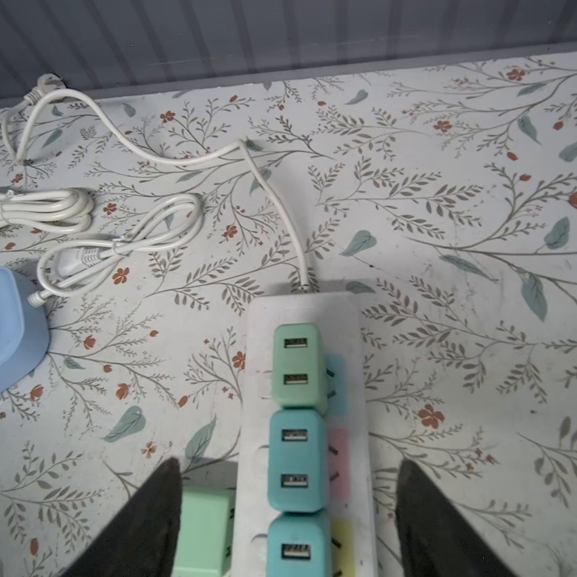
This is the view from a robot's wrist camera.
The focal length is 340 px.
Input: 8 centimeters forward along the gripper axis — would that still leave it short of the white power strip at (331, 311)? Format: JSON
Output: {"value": true}
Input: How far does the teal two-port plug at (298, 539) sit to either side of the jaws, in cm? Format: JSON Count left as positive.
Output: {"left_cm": -0.5}
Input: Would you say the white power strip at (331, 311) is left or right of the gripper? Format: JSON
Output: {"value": "right"}
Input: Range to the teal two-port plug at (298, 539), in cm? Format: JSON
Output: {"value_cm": 14.5}
